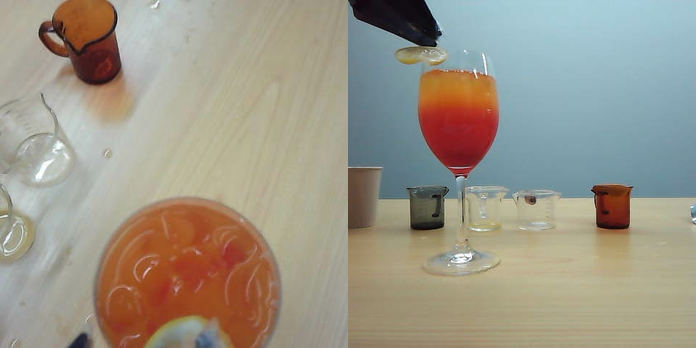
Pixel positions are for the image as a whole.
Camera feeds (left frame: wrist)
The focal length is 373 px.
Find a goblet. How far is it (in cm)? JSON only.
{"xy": [189, 271], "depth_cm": 15.0}
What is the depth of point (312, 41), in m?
0.42
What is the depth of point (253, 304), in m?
0.14
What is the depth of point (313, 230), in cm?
34.5
